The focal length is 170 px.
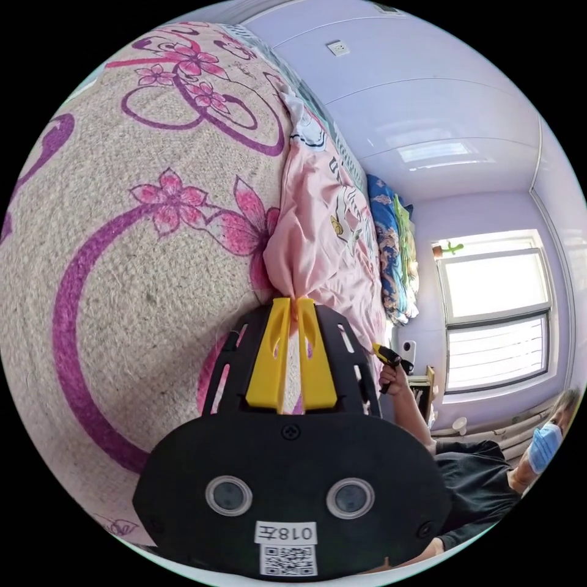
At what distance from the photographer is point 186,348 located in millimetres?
90

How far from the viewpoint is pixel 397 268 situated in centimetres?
88.9

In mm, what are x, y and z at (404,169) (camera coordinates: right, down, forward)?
(934, -1108, 1042)

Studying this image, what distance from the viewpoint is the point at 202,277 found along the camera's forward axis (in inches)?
4.13

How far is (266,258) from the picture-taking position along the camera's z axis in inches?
6.27

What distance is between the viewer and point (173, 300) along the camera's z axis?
0.283ft

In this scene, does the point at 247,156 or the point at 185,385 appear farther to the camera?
the point at 247,156

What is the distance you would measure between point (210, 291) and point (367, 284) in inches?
20.60

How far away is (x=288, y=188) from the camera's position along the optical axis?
0.217 meters

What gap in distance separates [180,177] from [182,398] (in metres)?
0.150

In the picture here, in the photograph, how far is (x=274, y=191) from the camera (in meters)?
0.194

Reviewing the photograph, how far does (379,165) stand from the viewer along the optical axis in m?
1.070

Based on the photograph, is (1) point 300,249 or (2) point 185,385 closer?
(2) point 185,385

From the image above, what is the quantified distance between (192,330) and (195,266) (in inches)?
1.63

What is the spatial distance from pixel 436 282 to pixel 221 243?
5.539 feet

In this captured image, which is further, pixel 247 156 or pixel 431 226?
pixel 431 226

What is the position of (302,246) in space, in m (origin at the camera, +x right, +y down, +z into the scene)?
(0.007, -0.051, 0.166)

